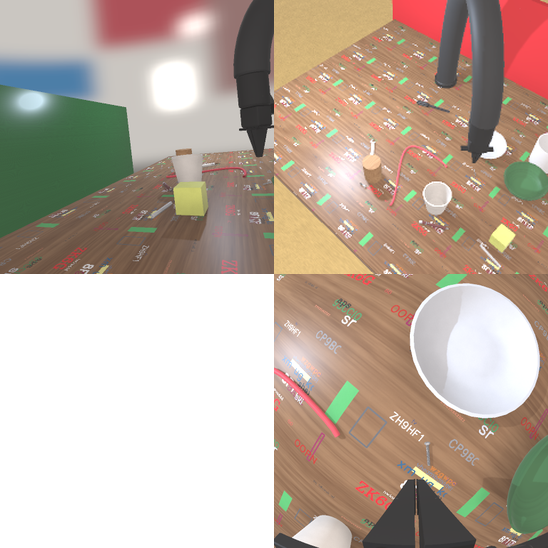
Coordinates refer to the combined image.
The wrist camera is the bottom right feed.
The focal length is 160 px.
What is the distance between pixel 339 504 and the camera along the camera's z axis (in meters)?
0.166

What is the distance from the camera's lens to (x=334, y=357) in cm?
15.2

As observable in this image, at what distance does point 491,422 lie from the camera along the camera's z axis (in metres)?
0.156

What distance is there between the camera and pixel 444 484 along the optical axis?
0.162 m

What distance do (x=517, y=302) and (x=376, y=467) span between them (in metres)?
0.255

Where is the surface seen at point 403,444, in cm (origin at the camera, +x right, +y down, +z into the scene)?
(-0.8, 3.3, 15.8)

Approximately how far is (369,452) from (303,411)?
88mm

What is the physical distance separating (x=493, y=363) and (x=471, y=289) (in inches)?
3.06

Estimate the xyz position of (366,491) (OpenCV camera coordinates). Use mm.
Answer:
(-49, 89, 163)

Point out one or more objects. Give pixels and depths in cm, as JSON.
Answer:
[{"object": "bowl", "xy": [475, 350], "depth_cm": 14.6}, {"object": "bolt", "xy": [427, 452], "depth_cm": 15.5}]

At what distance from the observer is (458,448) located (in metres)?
0.158

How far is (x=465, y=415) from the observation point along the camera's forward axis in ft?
0.510

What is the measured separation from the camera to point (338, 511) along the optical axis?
16.7 centimetres

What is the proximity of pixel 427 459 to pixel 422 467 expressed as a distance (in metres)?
0.012

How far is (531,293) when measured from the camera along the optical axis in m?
0.141
